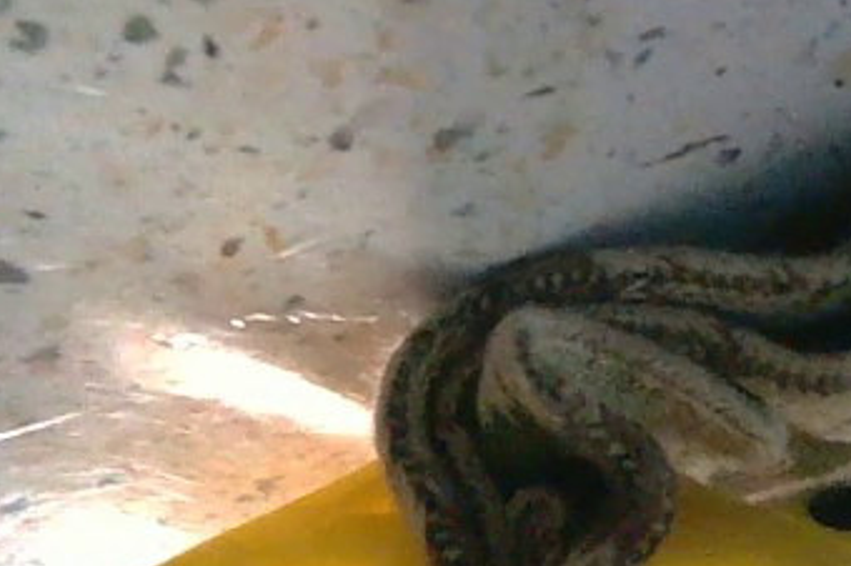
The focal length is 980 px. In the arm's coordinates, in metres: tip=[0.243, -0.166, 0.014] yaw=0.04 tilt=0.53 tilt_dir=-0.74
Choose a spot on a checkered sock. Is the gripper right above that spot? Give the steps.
Checkered sock: pixel (707, 379)
Spot straight below the gripper: (488, 436)
Error right in the image ≈ 0.016 m
Error up in the image ≈ 0.018 m
Image right, in the arm's axes = (cos(yaw), sin(yaw)) = (cos(0.04), sin(0.04)) = (0.999, 0.040)
Image up, in the arm's axes = (-sin(yaw), cos(yaw)) = (-0.040, 0.999)
Move = error right * image right + error up * image up = 0.016 * (0.999, 0.040) + 0.018 * (-0.040, 0.999) = (0.015, 0.019) m
Goal = tip + move = (0.243, -0.166) + (0.015, 0.019) = (0.258, -0.147) m
Length of the move = sqrt(0.015^2 + 0.019^2) = 0.024 m
Lined up (within 0.02 m)? 0.024 >= 0.02, so no
